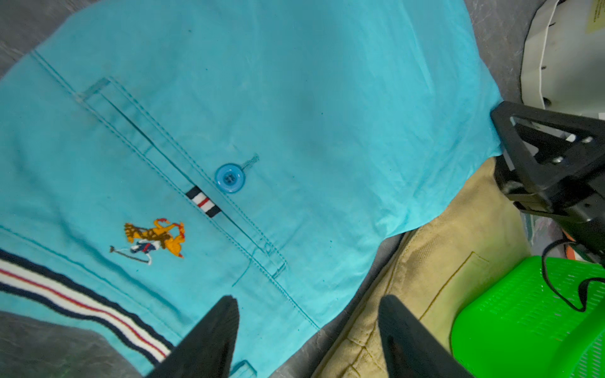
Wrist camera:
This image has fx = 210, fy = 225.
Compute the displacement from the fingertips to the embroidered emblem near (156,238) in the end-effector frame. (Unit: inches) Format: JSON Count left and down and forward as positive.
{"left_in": 3.2, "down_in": -0.5, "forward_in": 1.1}

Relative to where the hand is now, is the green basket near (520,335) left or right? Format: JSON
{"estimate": "right"}

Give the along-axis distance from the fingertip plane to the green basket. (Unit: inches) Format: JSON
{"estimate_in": 2.1}

